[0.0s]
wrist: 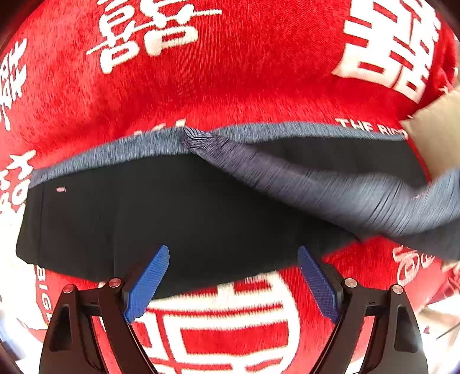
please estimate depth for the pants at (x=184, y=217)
The camera depth at the pants at (x=184, y=217) is 17.6 cm.
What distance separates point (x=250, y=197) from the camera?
The z-distance from the camera to point (x=250, y=197) is 18.5 cm.
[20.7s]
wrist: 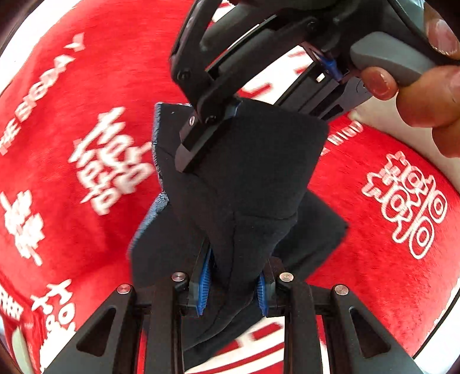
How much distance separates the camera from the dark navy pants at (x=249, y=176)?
The image puts the dark navy pants at (x=249, y=176) at a depth of 7.8 cm.
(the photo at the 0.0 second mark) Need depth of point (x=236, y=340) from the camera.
The image puts point (x=236, y=340) at a depth of 13.6 cm.
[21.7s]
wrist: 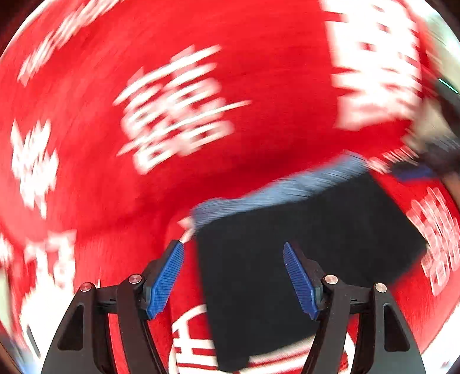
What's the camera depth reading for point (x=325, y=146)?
Point (x=325, y=146) has a depth from the camera of 30.9 cm.
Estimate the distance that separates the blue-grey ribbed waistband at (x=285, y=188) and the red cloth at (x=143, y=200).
The red cloth at (x=143, y=200) lies at a distance from the blue-grey ribbed waistband at (x=285, y=188) of about 23.6 cm.
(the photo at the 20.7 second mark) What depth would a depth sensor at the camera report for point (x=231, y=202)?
Point (x=231, y=202) appears at a camera distance of 8.6 cm.
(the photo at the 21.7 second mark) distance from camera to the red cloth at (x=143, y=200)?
By my estimate, the red cloth at (x=143, y=200) is 29.9 cm from the camera.
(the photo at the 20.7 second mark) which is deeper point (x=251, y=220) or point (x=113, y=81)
When point (x=251, y=220) and point (x=113, y=81) are compared by camera distance, the farther is point (x=113, y=81).
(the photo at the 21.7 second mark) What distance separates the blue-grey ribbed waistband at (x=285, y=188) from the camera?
The blue-grey ribbed waistband at (x=285, y=188) is at a depth of 22.5 cm.
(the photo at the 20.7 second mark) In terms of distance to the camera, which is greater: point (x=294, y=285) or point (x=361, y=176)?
Of point (x=294, y=285) and point (x=361, y=176), the camera is farther from point (x=361, y=176).
